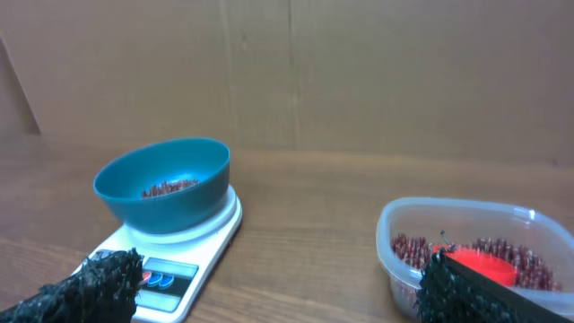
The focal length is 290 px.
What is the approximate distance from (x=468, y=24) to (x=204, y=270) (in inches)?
20.90

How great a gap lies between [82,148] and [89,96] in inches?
5.53

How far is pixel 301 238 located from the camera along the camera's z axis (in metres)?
0.381

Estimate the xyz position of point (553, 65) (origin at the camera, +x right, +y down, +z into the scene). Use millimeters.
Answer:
(421, -148, 453)

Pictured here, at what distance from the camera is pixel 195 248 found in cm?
34.5

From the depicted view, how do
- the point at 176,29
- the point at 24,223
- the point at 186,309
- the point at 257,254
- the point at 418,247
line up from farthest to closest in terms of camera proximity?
the point at 176,29, the point at 24,223, the point at 257,254, the point at 418,247, the point at 186,309

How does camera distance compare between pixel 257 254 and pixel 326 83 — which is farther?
pixel 326 83

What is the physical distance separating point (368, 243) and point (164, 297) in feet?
0.785

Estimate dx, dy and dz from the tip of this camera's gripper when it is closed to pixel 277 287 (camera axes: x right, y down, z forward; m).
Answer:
(-0.008, 0.102, 0.219)

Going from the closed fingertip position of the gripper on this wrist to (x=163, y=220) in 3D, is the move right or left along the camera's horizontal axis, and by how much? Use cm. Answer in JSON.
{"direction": "left", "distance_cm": 13.3}

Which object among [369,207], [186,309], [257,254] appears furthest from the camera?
[369,207]

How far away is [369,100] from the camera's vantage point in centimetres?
55.9

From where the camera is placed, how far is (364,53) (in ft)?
1.729

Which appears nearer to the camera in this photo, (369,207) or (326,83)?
(369,207)

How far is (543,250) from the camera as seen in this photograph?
267 millimetres

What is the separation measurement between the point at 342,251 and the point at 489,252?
5.94 inches

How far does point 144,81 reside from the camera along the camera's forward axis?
27.38 inches

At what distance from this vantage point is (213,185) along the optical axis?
0.338 m

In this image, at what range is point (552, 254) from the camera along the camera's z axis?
25.8 centimetres

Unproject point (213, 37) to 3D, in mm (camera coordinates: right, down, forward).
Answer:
(-147, -255, 600)

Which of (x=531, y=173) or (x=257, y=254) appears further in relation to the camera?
(x=531, y=173)

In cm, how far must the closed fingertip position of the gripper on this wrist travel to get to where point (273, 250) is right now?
28.1

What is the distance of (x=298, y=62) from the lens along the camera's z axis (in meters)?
0.570

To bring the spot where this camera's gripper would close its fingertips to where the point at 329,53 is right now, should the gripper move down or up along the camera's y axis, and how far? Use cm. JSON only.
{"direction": "up", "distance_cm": 23.6}

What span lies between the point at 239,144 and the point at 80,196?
0.329m

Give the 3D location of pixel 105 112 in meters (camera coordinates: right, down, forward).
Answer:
(-0.481, -0.128, 0.775)

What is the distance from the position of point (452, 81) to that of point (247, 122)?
1.349 ft
